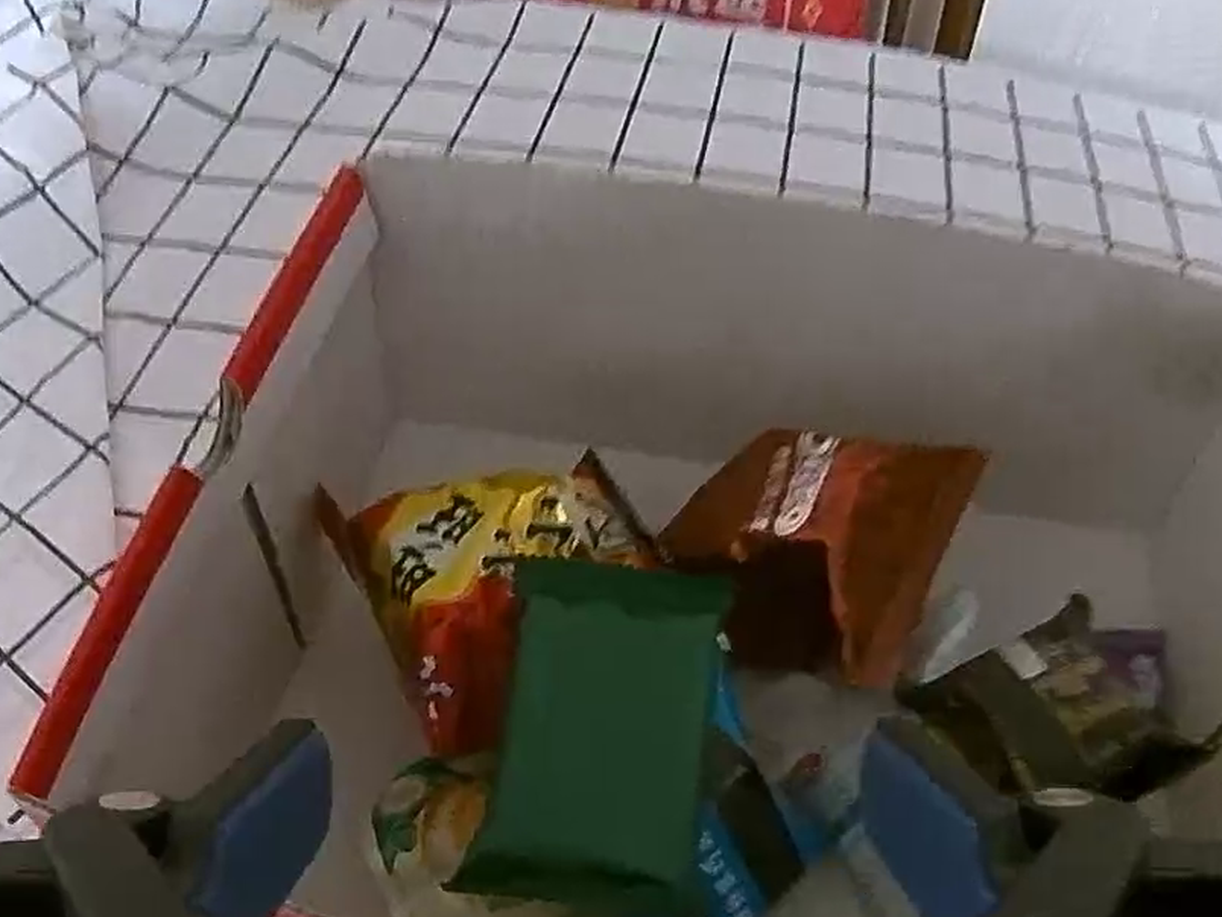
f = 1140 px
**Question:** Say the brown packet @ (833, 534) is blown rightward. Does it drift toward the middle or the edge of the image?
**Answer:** The edge.

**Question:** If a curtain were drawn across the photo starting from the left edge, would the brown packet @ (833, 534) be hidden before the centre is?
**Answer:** No.

